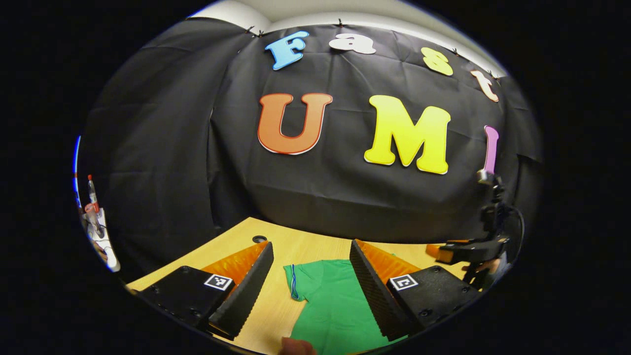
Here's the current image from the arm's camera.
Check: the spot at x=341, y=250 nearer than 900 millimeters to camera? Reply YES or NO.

YES

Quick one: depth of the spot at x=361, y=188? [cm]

Looks like 54.7 centimeters.

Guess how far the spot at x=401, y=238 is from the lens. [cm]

Close to 54.7 centimeters.

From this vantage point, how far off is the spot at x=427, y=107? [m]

I'd estimate 0.455 meters.

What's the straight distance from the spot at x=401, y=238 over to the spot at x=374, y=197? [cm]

About 25.0 centimeters apart.

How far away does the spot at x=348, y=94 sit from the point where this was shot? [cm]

I'd estimate 52.8 centimeters.

